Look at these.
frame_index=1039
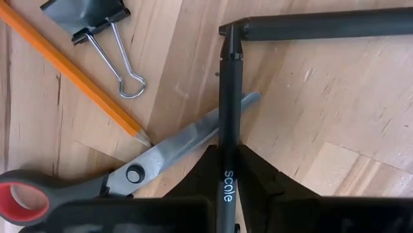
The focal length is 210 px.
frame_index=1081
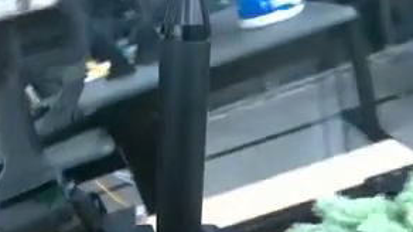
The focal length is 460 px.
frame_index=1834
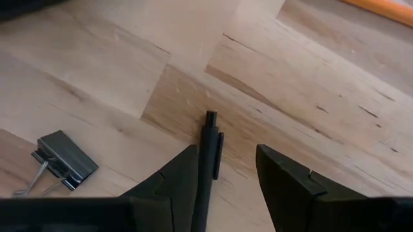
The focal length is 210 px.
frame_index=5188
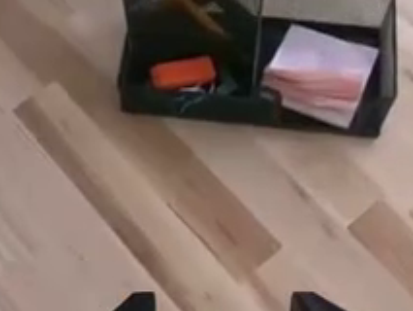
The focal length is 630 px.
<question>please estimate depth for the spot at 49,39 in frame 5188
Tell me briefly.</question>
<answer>The camera is 21.5 inches from the spot at 49,39 in frame 5188.</answer>
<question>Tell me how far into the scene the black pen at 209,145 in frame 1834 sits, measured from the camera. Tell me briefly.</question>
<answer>Maybe 4.9 inches.</answer>
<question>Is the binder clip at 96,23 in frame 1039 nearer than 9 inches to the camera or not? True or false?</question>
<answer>True.</answer>
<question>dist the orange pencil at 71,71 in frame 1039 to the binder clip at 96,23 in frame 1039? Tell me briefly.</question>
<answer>Straight line: 1.1 inches.</answer>
